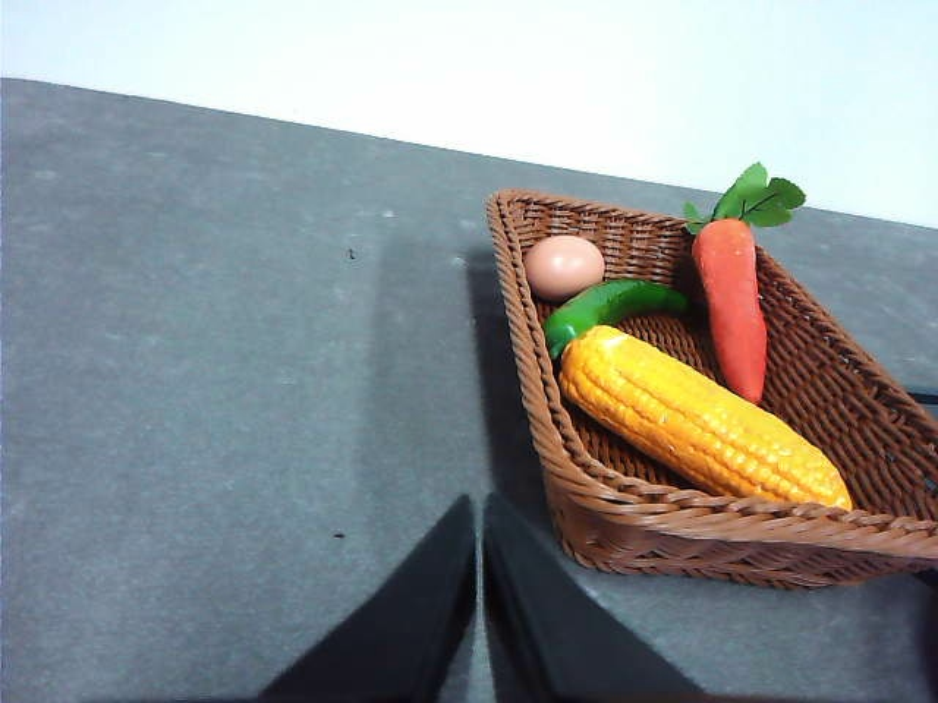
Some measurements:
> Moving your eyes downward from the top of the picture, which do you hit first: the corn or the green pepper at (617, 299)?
the green pepper
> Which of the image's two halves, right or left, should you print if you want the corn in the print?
right
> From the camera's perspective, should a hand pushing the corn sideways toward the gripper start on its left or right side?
right
